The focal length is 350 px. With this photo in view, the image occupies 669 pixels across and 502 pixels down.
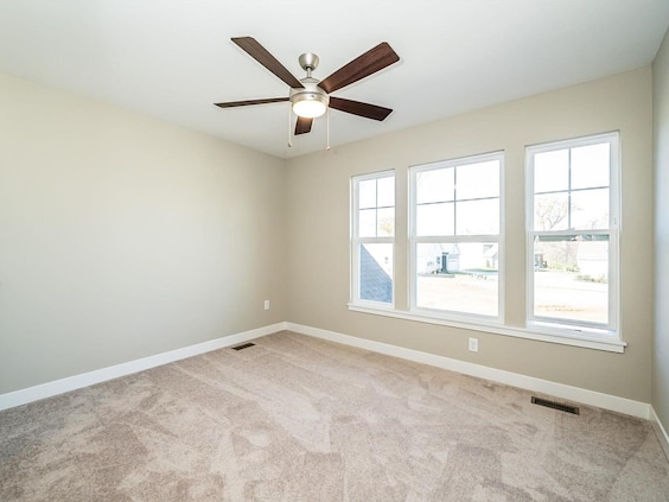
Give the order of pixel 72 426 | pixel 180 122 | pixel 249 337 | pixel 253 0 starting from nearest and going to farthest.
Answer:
pixel 253 0
pixel 72 426
pixel 180 122
pixel 249 337

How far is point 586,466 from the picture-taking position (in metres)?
2.06

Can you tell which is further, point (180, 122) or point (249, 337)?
point (249, 337)

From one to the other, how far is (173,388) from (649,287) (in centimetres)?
382

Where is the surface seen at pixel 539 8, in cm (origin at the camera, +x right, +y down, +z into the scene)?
(118, -140, 203)

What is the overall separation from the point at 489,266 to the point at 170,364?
332 centimetres

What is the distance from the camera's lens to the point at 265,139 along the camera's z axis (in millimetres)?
4119

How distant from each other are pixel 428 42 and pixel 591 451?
2.81 meters

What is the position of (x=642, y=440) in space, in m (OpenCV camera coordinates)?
(2.00, 1.23, 2.29)

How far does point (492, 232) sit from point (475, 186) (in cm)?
48

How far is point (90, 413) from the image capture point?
2561 millimetres

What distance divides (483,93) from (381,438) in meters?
2.83

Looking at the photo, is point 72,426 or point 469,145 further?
point 469,145

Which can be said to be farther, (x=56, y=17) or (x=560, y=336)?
(x=560, y=336)

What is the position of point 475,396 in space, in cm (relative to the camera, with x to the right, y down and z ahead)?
(115, 120, 287)

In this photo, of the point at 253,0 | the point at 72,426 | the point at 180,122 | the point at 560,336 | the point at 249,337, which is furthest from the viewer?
the point at 249,337

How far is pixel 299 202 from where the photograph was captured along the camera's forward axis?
15.9 feet

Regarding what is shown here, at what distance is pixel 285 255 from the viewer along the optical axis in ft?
16.4

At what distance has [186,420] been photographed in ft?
8.16

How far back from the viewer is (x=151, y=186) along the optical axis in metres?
3.47

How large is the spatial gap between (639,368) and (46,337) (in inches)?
182

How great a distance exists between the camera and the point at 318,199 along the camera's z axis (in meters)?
4.62

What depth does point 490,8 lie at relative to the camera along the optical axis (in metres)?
2.03
